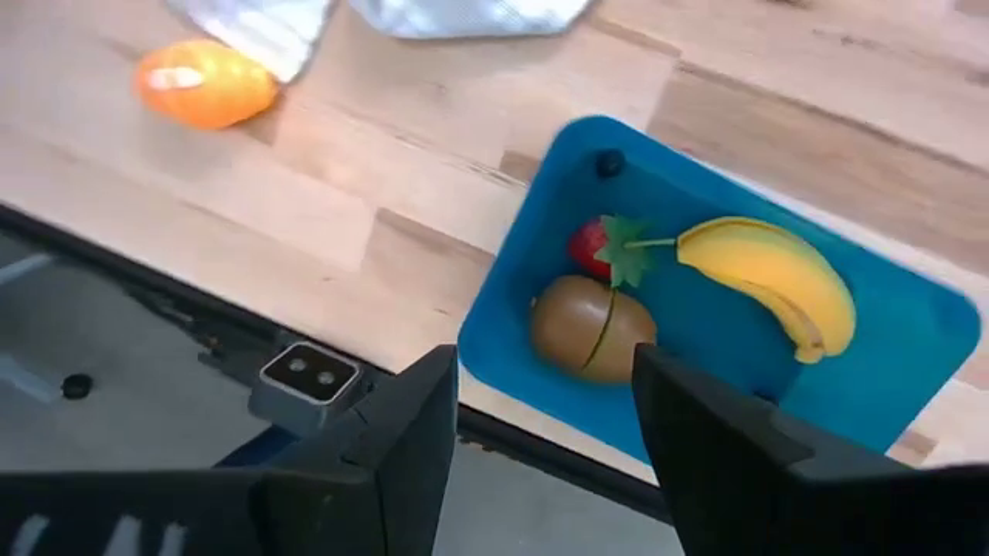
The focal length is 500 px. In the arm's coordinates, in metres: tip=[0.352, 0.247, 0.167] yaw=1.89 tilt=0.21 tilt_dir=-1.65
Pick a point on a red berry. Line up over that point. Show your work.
Red berry: pixel (592, 246)
Going straight down, the gripper lands at: (585, 235)
Error right in the picture ≈ 0.004 m
Error up in the picture ≈ -0.004 m
Picture right, in the arm's axes = (cos(yaw), sin(yaw)) = (cos(1.89), sin(1.89)) = (-0.314, 0.949)
Picture up, in the arm's axes = (-sin(yaw), cos(yaw)) = (-0.949, -0.314)
Move = error right × picture right + error up × picture up = 0.004 × (-0.314, 0.949) + (-0.004) × (-0.949, -0.314) = (0.003, 0.005) m
Target = tip + move = (0.352, 0.247) + (0.003, 0.005) = (0.355, 0.252) m
Length of the move = √(0.003² + 0.005²) = 0.006 m
Already lined up (within 0.02 m)? 0.006 < 0.02, so yes
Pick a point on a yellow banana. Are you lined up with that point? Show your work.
Yellow banana: pixel (768, 277)
Going straight down, the gripper lands at: (585, 235)
Error right in the picture ≈ 0.085 m
Error up in the picture ≈ -0.016 m
Picture right, in the arm's axes = (cos(yaw), sin(yaw)) = (cos(1.89), sin(1.89)) = (-0.314, 0.949)
Picture up, in the arm's axes = (-sin(yaw), cos(yaw)) = (-0.949, -0.314)
Move = error right × picture right + error up × picture up = 0.085 × (-0.314, 0.949) + (-0.016) × (-0.949, -0.314) = (-0.012, 0.086) m
Target = tip + move = (0.352, 0.247) + (-0.012, 0.086) = (0.340, 0.333) m
Length of the move = √((-0.012)² + 0.086²) = 0.087 m
Lined up (within 0.02 m)? 0.087 ≥ 0.02, so no
